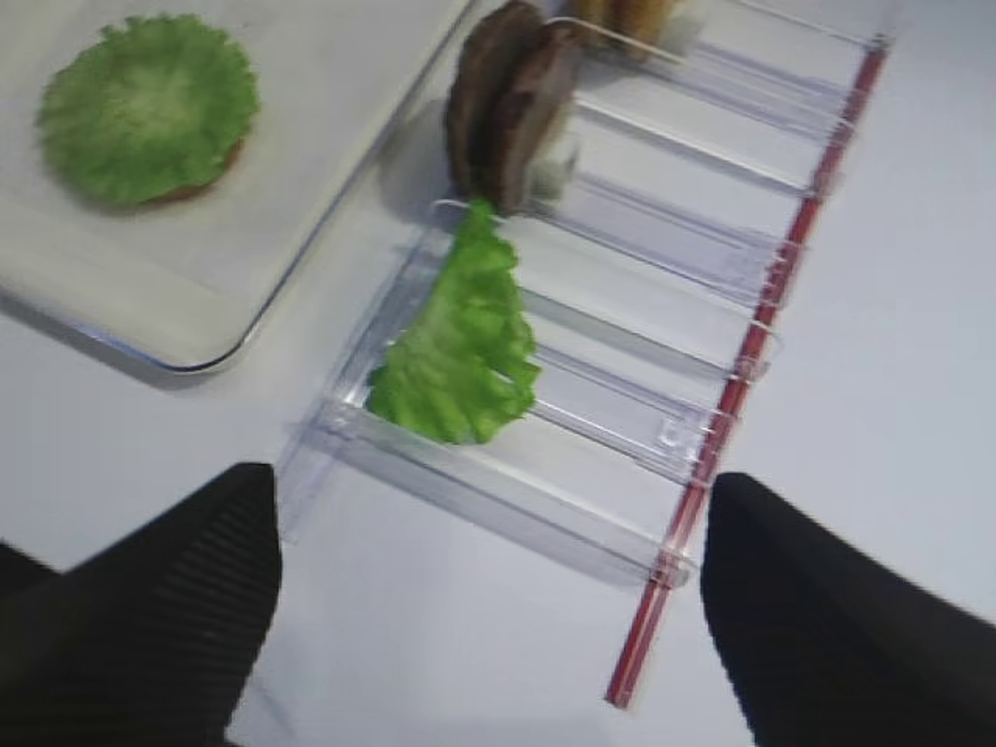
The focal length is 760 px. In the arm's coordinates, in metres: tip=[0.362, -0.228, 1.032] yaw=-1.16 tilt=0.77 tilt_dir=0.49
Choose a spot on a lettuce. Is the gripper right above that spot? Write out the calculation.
Lettuce: at (458, 377)
Where the gripper would land: (536, 604)
Error right in the image ≈ -0.031 m
Error up in the image ≈ 0.090 m
Image right, in the arm's axes = (cos(yaw), sin(yaw)) = (cos(-1.16), sin(-1.16)) = (0.399, -0.917)
Image up, in the arm's axes = (-sin(yaw), cos(yaw)) = (0.917, 0.399)
Move = error right × image right + error up × image up = -0.031 × (0.399, -0.917) + 0.090 × (0.917, 0.399) = (0.070, 0.064) m
Goal = tip + move = (0.362, -0.228) + (0.070, 0.064) = (0.432, -0.164) m
Distance to move = √(0.070² + 0.064²) = 0.095 m
Lined up (within 0.02 m)? 0.095 ≥ 0.02, so no
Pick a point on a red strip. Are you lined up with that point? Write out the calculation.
Red strip: at (638, 646)
Where the gripper would land: (536, 604)
Error right in the image ≈ 0.043 m
Error up in the image ≈ -0.017 m
Image right, in the arm's axes = (cos(yaw), sin(yaw)) = (cos(-1.16), sin(-1.16)) = (0.399, -0.917)
Image up, in the arm's axes = (-sin(yaw), cos(yaw)) = (0.917, 0.399)
Move = error right × image right + error up × image up = 0.043 × (0.399, -0.917) + (-0.017) × (0.917, 0.399) = (0.002, -0.046) m
Goal = tip + move = (0.362, -0.228) + (0.002, -0.046) = (0.364, -0.274) m
Distance to move = √(0.002² + (-0.046)²) = 0.046 m
Lined up (within 0.02 m)? 0.046 ≥ 0.02, so no
